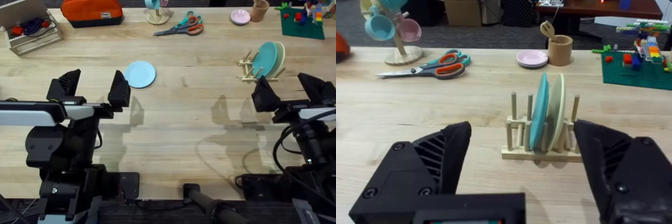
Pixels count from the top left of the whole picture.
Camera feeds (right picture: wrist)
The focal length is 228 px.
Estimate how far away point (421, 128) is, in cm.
40.5
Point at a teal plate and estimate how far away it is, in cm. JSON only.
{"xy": [538, 112], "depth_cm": 29.7}
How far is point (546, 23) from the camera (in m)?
0.505
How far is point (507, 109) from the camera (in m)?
0.442
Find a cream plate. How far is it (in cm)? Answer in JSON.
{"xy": [556, 112], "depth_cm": 29.6}
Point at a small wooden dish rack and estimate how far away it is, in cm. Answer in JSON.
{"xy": [527, 154], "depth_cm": 33.9}
